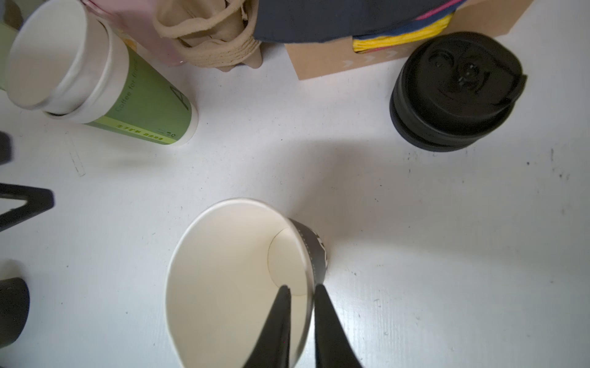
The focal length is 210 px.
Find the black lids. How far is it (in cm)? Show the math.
Location: (456, 92)
Edges: (408, 59), (499, 126)
Apparent size = sqrt((499 - 408)**2 + (126 - 59)**2) = 113 px
Real size ~ 8.5 cm
Depth = focal length * real size / apparent size = 210 * 8.5 / 113 = 15.8 cm
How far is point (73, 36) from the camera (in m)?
0.15
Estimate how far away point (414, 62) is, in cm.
17.4
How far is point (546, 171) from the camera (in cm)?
16.9
